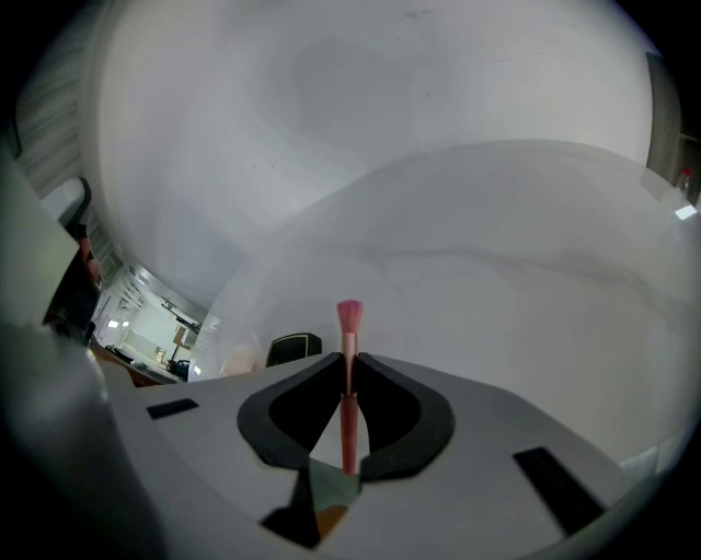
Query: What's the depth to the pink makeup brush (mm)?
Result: 96
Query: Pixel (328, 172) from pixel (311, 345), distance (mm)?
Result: 449
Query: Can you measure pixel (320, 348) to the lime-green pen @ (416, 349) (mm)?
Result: No lime-green pen in this image
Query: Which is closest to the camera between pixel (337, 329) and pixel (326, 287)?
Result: pixel (337, 329)
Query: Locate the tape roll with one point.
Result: Tape roll not visible
